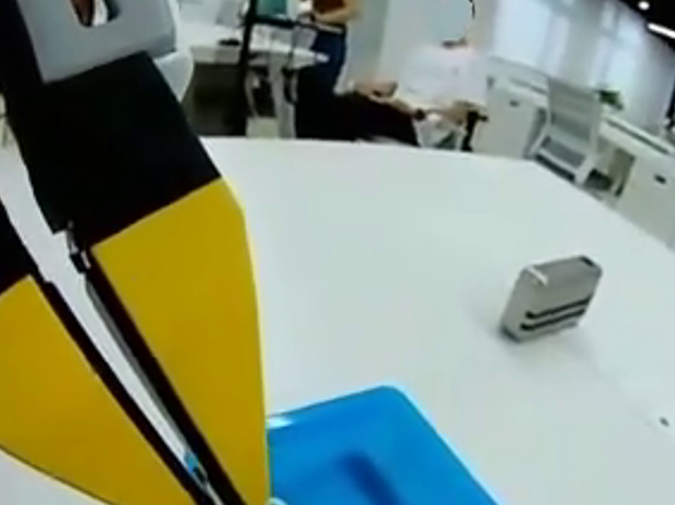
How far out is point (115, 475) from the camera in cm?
5.7

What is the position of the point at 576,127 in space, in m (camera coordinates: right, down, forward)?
(1.331, -0.687, 2.509)

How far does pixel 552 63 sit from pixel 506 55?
0.66 metres

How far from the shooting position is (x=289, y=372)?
0.34 m

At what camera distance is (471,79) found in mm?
2136

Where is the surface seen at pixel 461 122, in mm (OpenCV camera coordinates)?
(576, -587, 2204)

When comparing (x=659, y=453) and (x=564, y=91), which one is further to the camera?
(x=564, y=91)

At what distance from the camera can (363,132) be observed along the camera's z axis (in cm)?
222.7

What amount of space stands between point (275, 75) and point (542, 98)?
1.69 metres

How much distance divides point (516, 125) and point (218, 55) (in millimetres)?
1810

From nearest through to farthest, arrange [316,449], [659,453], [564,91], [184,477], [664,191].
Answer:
[184,477]
[316,449]
[659,453]
[664,191]
[564,91]

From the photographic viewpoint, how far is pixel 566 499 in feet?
0.94

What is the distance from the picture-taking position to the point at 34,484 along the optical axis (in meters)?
0.21

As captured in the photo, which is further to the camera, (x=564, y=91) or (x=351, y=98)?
(x=564, y=91)

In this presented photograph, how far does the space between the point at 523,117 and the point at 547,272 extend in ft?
8.91

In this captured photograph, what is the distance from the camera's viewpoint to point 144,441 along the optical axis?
59 millimetres

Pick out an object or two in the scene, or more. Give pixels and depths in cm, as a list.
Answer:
- tweezers (168, 387): 6.2 cm

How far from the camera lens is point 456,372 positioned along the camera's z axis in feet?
1.25
